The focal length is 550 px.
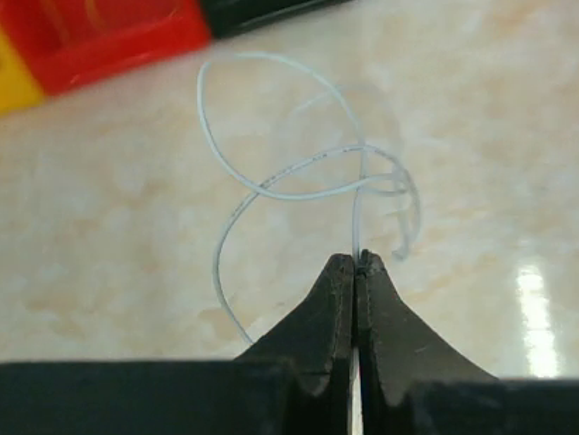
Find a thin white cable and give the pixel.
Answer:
(320, 155)

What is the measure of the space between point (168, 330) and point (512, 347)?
246 mm

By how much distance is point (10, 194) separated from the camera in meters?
0.425

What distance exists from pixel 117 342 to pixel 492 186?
294 millimetres

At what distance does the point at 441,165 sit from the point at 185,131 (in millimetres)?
194

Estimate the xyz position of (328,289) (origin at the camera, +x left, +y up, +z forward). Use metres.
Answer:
(-0.008, -0.015, 0.114)

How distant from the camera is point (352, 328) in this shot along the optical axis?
0.097 m

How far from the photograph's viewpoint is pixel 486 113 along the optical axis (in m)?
0.405

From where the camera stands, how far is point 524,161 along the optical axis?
0.398 metres

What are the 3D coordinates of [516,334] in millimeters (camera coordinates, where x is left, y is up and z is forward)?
(-164, -85, 384)

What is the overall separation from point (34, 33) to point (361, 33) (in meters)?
0.230

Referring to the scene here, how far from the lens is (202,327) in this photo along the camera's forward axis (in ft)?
1.321

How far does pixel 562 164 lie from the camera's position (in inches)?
15.57

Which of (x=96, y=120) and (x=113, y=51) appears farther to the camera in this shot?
(x=96, y=120)

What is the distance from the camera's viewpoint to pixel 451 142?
0.404 metres

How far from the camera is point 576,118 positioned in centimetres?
39.9

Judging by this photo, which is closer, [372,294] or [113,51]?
[372,294]

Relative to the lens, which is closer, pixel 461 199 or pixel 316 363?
pixel 316 363
